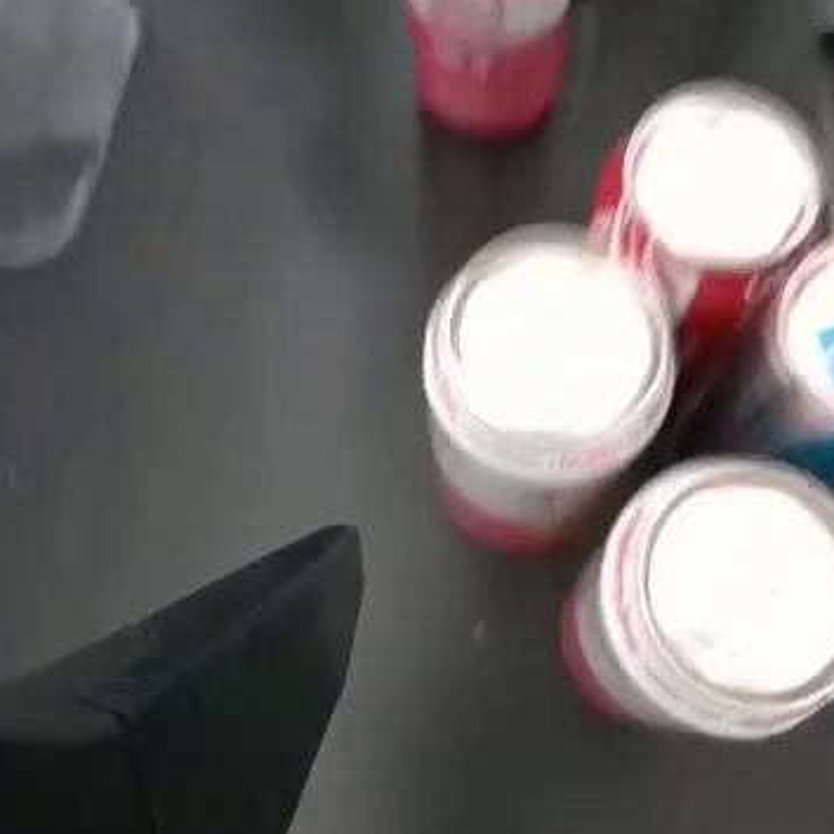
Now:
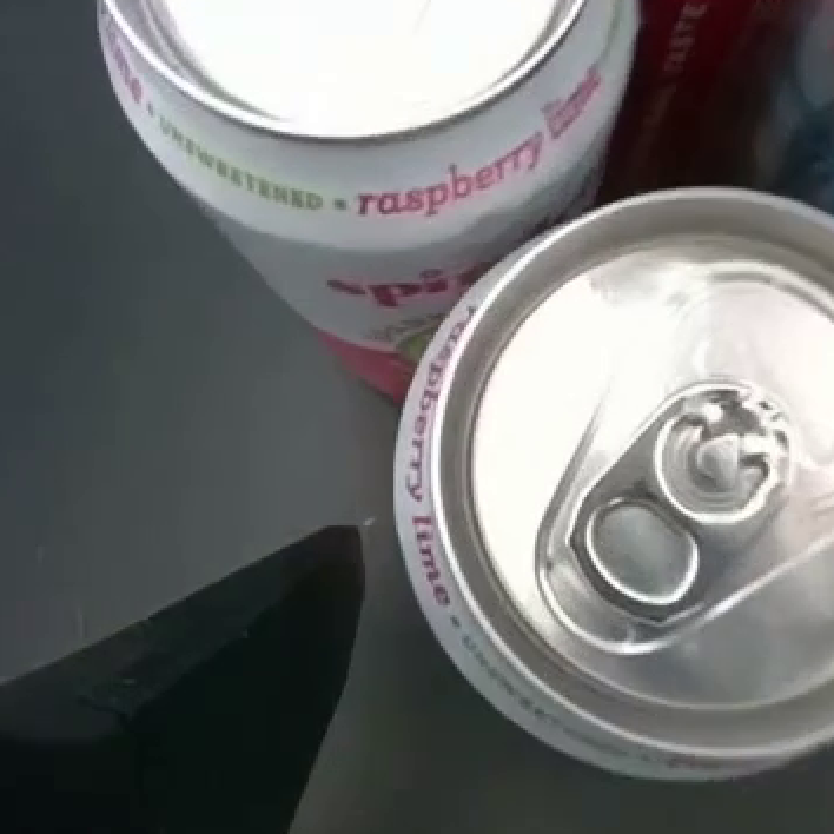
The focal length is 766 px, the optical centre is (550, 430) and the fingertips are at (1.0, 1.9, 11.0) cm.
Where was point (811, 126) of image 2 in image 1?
[755, 412]
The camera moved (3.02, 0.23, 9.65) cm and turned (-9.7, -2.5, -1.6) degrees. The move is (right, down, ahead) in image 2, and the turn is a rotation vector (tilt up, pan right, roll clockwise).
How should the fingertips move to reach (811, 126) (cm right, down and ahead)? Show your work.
Same point in image 1: (755, 412)
Lens distortion: small
Corrected for the turn = (755, 412) rotated by (9.7, 2.5, 1.6) degrees = (798, 286)
Disparity in y = 286 − 126 = 160 px
Pixels from centre = 286 − 430 = -144 px
Depth = (focal length × move down − pixels from centre × move ahead) / disparity = (766 × 0.23 − (-144) × 9.65) / 160 = (176.18 − (-1389.6)) / 160 = 1565.78 / 160 = 9.8 cm
Right of the camera = (x − centre x) × depth / focal length = (811 − 550) × 9.8 / 766 = 3.3 cm
Down from the camera = (y − centre y) × depth / focal length = (126 − 430) × 9.8 / 766 = -3.9 cm
Offset = (right, down, depth) − fingertips = (3.3, -3.9, 9.8) − (1.0, 1.9, 11.0) = (2.3, -5.8, -1.2) cm
Between the fingers? no
